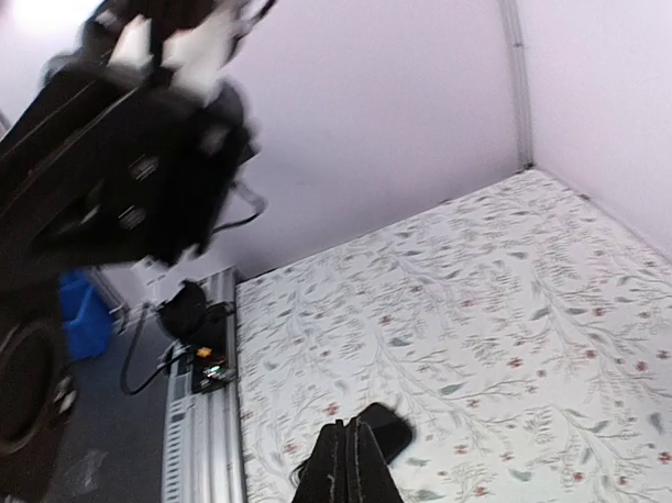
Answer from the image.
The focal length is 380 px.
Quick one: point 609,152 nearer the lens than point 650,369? no
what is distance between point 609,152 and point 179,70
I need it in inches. 27.1 inches
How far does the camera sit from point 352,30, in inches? 23.2 inches
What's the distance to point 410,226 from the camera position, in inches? 28.6 inches
